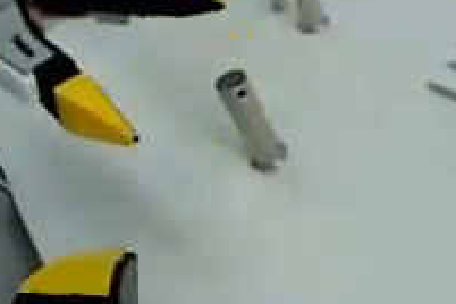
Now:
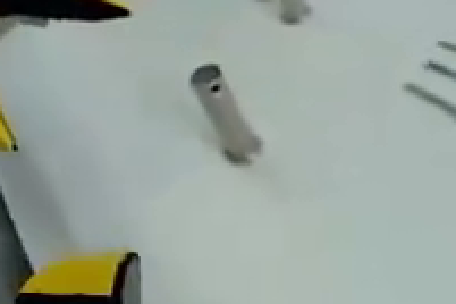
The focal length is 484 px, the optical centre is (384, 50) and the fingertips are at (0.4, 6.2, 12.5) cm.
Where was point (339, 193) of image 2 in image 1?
[367, 194]
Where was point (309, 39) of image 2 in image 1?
[327, 48]
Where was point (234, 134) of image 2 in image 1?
[260, 141]
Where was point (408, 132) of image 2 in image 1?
[430, 133]
